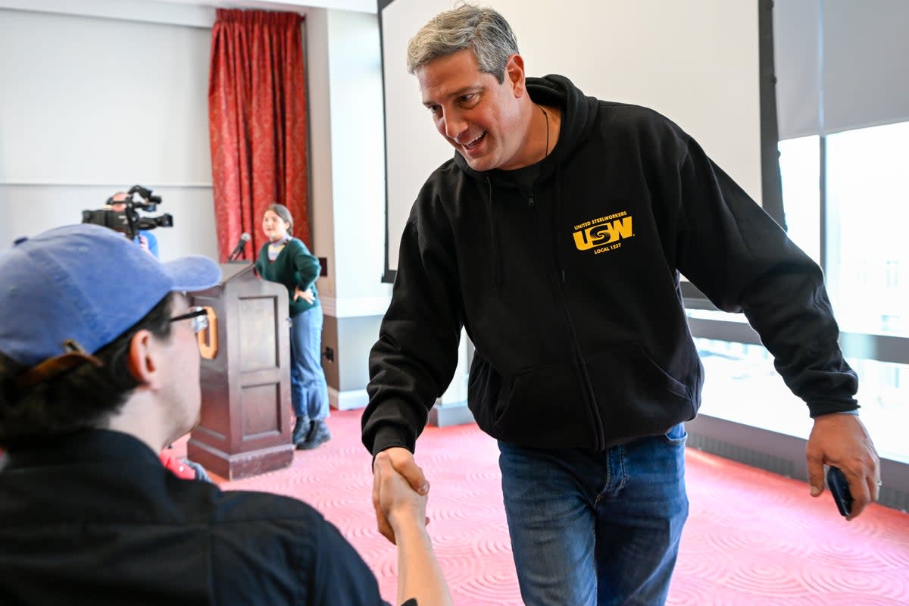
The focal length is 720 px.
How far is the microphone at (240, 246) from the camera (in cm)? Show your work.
Edge pixels: (246, 232), (229, 261)
Real size parallel to the image plane ≈ 19.3 cm
Apparent size = √((246 − 229)² + (261 − 232)²) = 34 px
Distance = focal length × real size / apparent size = 720 × 19.3 / 34 = 408.7 cm
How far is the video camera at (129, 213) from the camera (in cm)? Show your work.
Edge pixels: (83, 223), (160, 197)
Real size parallel to the image plane ≈ 35.1 cm
Apparent size = √((160 − 83)² + (223 − 197)²) = 81 px
Distance = focal length × real size / apparent size = 720 × 35.1 / 81 = 312.0 cm
